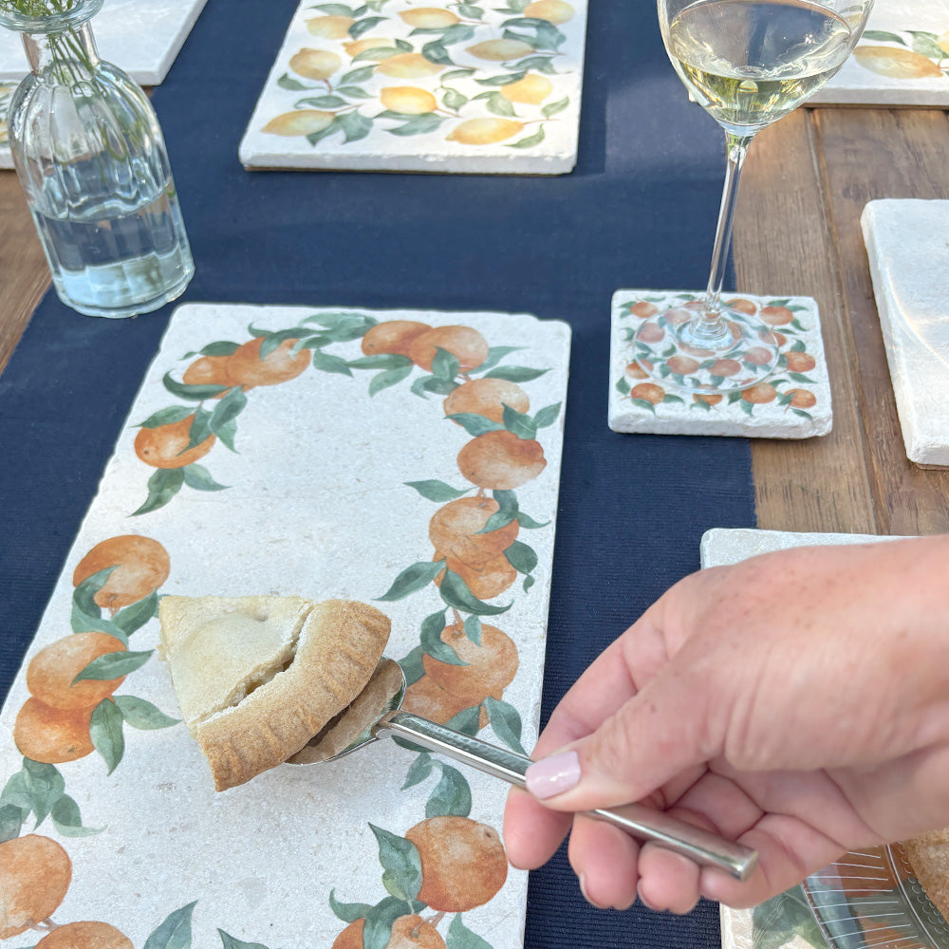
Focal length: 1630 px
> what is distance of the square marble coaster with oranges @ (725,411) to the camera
The square marble coaster with oranges @ (725,411) sits 0.745 m from the camera.
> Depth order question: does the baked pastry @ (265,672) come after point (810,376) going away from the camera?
no
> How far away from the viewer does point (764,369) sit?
Point (764,369) has a depth from the camera of 0.768 m.
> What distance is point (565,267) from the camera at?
In camera coordinates, point (565,267) has a depth of 0.851 m.
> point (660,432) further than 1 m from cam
no
